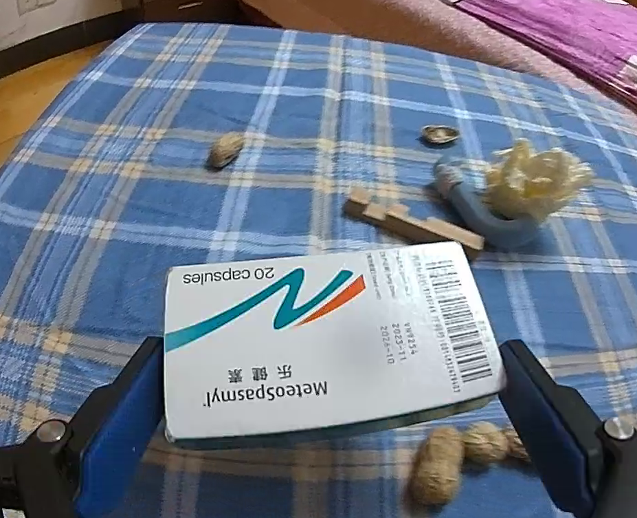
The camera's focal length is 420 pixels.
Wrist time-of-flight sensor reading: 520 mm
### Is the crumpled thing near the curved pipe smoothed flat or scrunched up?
It is scrunched up into a loose ball.

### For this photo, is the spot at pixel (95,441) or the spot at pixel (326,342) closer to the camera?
the spot at pixel (95,441)

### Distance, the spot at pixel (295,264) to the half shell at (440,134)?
20.8 cm

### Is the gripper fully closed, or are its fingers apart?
Fingers apart, around a box

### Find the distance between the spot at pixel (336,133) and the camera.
27.4 cm

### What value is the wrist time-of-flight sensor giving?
The wrist time-of-flight sensor reads 520 mm.

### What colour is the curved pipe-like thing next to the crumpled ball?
Greyish blue

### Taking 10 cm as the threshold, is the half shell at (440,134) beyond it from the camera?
yes

